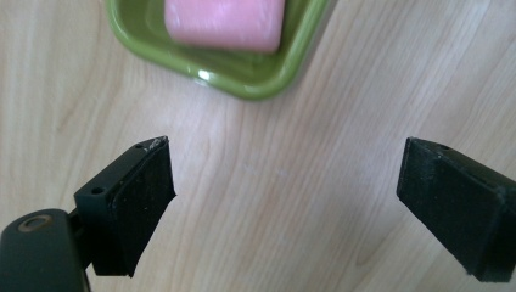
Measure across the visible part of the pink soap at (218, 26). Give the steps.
Actual size ≈ 5.1 cm
Edge pixels: (166, 26), (281, 26)
Size in pixels = 281 − 166 = 115 px
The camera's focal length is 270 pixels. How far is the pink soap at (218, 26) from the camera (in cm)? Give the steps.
Depth = focal length × actual size / size in pixels = 270 × 5.1 / 115 = 12.0 cm
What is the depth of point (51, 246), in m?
0.06
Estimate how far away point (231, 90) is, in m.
0.12
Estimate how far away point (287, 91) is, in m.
0.16
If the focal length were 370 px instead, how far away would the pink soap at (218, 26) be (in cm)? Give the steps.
Depth = focal length × actual size / size in pixels = 370 × 5.1 / 115 = 16.4 cm
